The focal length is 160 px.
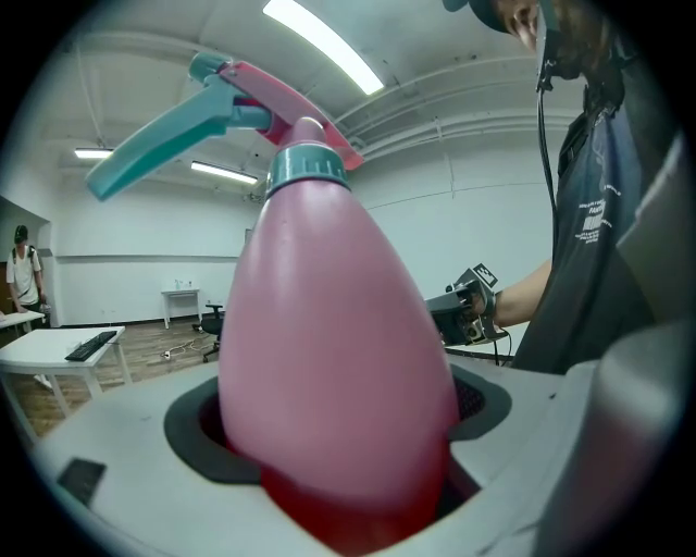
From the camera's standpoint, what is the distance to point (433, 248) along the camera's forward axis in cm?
246.4

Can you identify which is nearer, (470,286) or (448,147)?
(470,286)

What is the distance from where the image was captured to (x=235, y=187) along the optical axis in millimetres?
3757

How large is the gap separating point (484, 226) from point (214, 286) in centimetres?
605.0

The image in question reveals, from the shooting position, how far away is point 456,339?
293 millimetres

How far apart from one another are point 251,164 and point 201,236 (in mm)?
2269

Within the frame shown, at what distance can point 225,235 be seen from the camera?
396.7cm

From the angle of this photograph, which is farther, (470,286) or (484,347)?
(484,347)

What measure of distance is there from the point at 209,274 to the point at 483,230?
19.757ft

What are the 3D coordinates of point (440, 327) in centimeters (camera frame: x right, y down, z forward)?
(19.2, 10.4, 30.4)

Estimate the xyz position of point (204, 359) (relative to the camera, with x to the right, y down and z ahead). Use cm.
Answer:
(-198.3, 114.6, 171.5)

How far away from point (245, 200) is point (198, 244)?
6.282 ft

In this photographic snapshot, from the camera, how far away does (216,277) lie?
383.7 cm

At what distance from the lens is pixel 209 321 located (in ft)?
6.333

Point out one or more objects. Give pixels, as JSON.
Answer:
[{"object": "pink egg-shaped plastic spray bottle", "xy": [338, 359]}]

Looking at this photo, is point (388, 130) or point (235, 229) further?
point (235, 229)

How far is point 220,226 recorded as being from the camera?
3.810 m

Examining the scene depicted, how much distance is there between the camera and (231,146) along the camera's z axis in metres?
2.480
